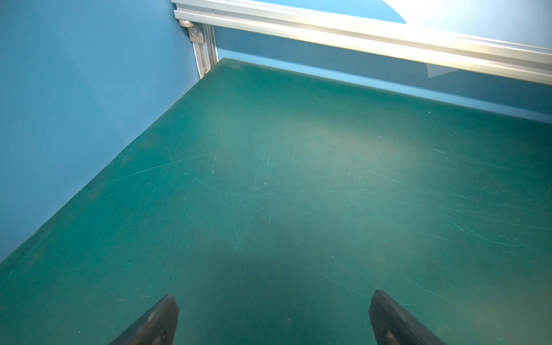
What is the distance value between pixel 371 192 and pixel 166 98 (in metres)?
0.340

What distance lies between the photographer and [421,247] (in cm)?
17.8

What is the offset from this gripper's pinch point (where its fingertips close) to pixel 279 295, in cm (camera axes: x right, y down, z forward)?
(0.6, 3.0, 5.7)

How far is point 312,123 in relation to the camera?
0.275 meters

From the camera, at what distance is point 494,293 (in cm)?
15.9

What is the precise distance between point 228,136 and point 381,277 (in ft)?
0.717

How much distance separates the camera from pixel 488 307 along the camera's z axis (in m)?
0.153

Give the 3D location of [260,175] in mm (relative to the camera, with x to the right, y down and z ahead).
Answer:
(-14, -9, 218)

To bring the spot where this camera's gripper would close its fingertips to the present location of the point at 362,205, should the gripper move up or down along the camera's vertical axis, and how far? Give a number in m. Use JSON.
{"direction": "up", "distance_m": 0.030}

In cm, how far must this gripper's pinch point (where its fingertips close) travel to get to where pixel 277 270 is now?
6.9

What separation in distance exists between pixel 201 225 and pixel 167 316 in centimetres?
10.1

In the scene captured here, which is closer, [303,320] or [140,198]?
[303,320]

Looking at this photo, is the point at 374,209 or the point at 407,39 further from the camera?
the point at 407,39

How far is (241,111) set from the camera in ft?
0.933

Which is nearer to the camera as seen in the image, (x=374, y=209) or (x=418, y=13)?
(x=374, y=209)

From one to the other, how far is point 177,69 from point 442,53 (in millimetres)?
406

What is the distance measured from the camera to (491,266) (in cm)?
17.2

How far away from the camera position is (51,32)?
7.65 inches

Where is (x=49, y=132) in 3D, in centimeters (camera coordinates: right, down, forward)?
(-22.9, -5.0, 19.7)

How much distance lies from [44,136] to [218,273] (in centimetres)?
22.0

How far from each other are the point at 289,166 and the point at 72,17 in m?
0.277

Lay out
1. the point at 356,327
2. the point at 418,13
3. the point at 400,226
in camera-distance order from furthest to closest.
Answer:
the point at 418,13 > the point at 400,226 > the point at 356,327

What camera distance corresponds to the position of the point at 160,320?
0.078m

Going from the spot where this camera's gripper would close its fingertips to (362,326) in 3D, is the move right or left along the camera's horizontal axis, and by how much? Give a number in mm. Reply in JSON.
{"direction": "right", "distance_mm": 67}

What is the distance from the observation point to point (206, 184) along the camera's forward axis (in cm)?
20.7

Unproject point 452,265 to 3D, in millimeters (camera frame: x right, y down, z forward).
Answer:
(160, 67, 171)

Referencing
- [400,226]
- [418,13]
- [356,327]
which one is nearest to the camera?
[356,327]
